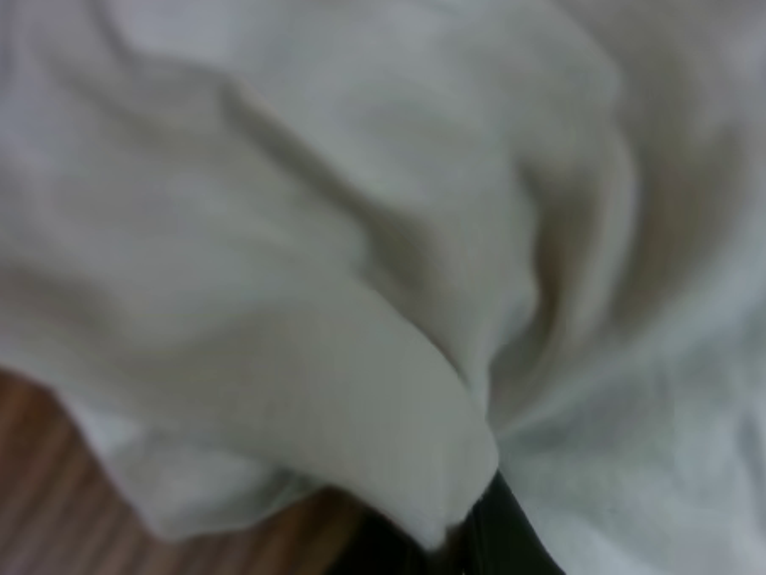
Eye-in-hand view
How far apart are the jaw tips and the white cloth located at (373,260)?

roughly 4.2 cm

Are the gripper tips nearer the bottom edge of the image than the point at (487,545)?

no

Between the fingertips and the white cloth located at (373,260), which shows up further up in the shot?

the white cloth located at (373,260)

